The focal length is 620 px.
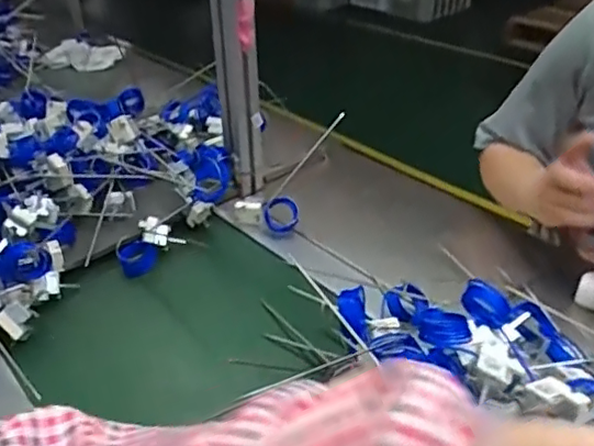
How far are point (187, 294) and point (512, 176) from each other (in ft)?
1.50

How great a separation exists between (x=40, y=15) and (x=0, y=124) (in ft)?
2.56

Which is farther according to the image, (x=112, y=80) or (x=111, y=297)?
(x=112, y=80)

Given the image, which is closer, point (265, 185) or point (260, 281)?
point (260, 281)

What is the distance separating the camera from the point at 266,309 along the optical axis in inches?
29.95

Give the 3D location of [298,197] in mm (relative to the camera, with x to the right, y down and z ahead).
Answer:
(1, -35, 835)

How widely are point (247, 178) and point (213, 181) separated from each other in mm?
48

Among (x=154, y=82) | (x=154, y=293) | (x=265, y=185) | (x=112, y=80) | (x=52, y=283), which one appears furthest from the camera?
(x=112, y=80)

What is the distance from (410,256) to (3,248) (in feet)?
1.66

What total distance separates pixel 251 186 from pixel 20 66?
2.312ft

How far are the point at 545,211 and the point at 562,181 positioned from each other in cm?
4.6

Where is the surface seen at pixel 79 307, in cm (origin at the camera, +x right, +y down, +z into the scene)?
(-26.8, 10.4, 74.6)

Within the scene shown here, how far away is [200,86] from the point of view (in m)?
1.00

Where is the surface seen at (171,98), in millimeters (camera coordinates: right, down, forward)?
(-211, -211, 1030)

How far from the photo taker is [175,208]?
804mm

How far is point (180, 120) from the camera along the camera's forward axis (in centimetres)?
103.1

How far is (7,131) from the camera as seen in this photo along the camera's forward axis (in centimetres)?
80.6

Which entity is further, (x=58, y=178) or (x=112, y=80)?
(x=112, y=80)

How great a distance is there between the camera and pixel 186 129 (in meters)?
0.99

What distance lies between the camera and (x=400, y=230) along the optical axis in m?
0.85

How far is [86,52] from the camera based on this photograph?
1.31m

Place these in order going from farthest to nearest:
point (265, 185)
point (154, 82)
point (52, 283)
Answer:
1. point (154, 82)
2. point (265, 185)
3. point (52, 283)

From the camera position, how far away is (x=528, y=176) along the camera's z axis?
83.2 cm
